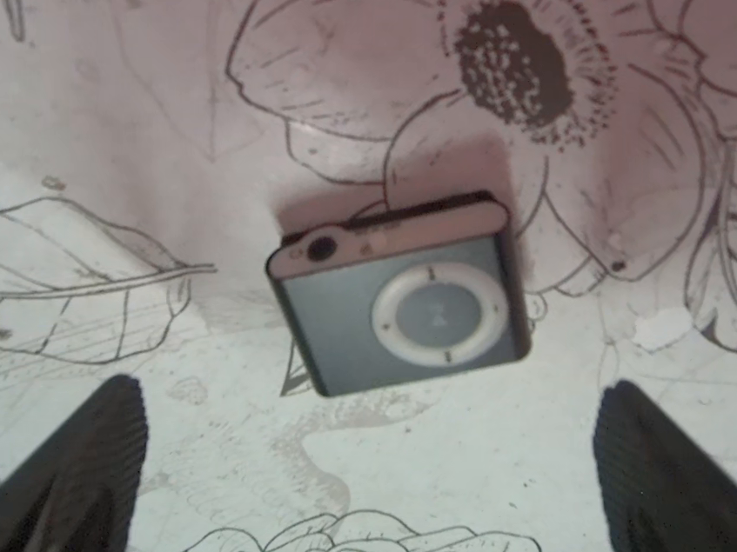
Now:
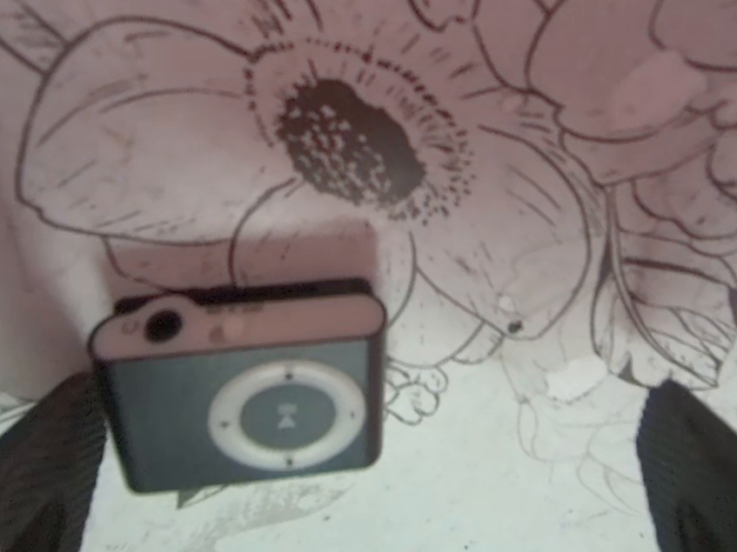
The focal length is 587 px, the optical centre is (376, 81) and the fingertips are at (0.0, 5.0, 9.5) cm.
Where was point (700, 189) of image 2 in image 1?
out of view
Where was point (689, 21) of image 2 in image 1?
out of view
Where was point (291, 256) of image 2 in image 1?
[439, 162]
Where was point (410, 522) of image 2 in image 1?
[480, 449]
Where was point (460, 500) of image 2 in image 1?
[531, 434]
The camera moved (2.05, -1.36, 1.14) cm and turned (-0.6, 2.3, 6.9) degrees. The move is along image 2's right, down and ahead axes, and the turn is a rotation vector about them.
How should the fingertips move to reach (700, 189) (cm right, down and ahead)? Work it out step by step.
Match in image 1: out of view, so can't triangulate
Estimated depth ~ 9.1 cm
Right of the camera = (x - centre x) * depth / focal length = (700 - 376) * 9.1 / 587 = 5.0 cm
Down from the camera = (y - centre y) * depth / focal length = (189 - 81) * 9.1 / 587 = 1.7 cm
From the fingertips = (right, down, depth) - fingertips = (5.0, 1.7, 9.1) - (0.0, 5.0, 9.5) = (5.0, -3.3, -0.4) cm
Would closing now pinch that exact spot? no
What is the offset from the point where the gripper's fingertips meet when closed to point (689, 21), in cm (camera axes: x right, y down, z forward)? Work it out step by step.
Match in image 1: out of view, so can't triangulate
Estimated depth ~ 7.7 cm
Right of the camera = (x - centre x) * depth / focal length = (689 - 376) * 7.7 / 587 = 4.1 cm
Down from the camera = (y - centre y) * depth / focal length = (21 - 81) * 7.7 / 587 = -0.8 cm
From the fingertips = (right, down, depth) - fingertips = (4.1, -0.8, 7.7) - (0.0, 5.0, 9.5) = (4.1, -5.8, -1.8) cm
Would closing now pinch that exact spot? no
